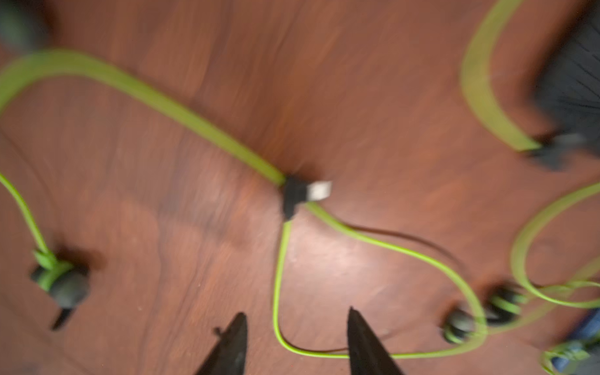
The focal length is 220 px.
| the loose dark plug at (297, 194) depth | 3.8 inches. |
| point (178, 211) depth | 4.0 inches. |
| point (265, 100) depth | 3.5 inches. |
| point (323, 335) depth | 5.9 inches. |
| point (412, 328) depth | 6.1 inches. |
